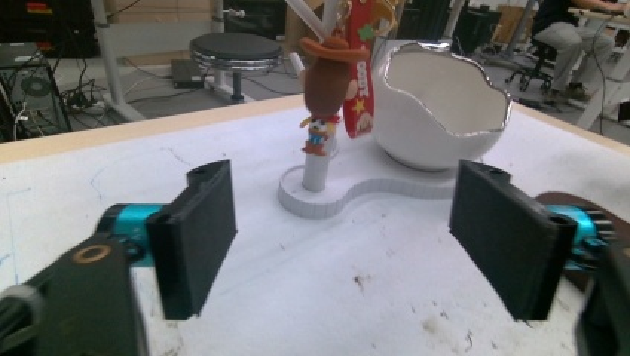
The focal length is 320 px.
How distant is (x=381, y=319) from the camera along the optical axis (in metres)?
0.196

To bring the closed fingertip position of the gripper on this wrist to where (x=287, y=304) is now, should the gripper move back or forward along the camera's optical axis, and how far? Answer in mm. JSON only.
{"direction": "forward", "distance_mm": 82}

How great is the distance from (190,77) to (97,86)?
0.507 meters

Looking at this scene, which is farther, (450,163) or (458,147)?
(450,163)

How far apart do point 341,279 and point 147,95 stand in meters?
1.994

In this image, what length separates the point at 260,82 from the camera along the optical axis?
2224mm

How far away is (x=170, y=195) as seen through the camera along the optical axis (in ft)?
0.859

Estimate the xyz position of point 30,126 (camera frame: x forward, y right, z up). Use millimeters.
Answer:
(1264, -1126, 204)

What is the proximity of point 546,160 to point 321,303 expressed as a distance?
14.60 inches

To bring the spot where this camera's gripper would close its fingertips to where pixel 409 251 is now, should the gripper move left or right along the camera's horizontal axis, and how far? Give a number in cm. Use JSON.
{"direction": "right", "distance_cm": 6.2}

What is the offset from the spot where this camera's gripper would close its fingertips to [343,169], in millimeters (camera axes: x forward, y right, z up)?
(190, 17, 15)

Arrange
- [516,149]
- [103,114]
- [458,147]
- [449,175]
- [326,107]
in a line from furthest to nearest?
[103,114]
[516,149]
[449,175]
[458,147]
[326,107]

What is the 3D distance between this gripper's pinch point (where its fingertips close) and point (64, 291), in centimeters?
8.0

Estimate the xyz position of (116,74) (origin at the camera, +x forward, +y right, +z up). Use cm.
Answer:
(152.3, -94.5, 49.3)

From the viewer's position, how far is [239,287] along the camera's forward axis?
0.201 metres

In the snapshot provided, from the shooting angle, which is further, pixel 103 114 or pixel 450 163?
pixel 103 114

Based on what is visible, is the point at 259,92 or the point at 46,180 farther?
the point at 259,92

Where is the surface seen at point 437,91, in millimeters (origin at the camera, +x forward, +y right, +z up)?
(348, 132, 94)

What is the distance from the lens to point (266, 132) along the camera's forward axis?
1.210 feet

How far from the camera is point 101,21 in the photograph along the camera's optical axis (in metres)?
1.377

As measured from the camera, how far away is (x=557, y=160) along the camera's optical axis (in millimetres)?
413

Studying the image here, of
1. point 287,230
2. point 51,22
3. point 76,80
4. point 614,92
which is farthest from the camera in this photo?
point 614,92

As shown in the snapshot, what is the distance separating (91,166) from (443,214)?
0.312 meters

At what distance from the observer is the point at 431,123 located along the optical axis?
262mm

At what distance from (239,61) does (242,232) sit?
882 mm

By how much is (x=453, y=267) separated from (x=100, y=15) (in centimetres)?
169.9

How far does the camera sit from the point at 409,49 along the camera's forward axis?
12.37 inches
